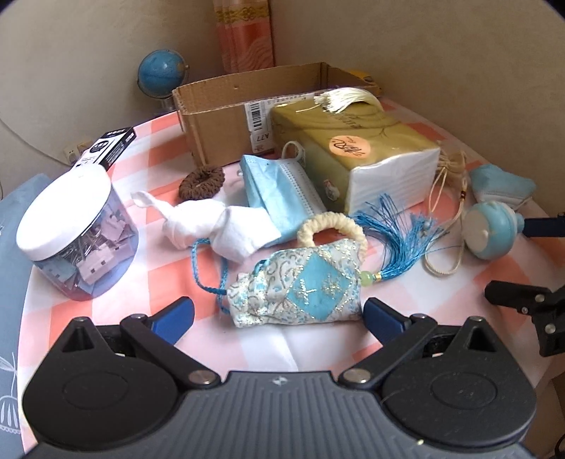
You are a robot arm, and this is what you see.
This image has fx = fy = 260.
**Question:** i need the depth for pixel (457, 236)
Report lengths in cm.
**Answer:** 18.4 cm

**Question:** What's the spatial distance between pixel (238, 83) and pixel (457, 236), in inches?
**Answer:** 12.9 in

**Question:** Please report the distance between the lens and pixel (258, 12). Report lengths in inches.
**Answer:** 24.1 in

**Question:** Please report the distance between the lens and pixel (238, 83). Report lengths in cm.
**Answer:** 32.2 cm

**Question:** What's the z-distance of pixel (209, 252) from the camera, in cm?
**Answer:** 19.4 cm

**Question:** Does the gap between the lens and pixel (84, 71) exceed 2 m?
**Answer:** Nope

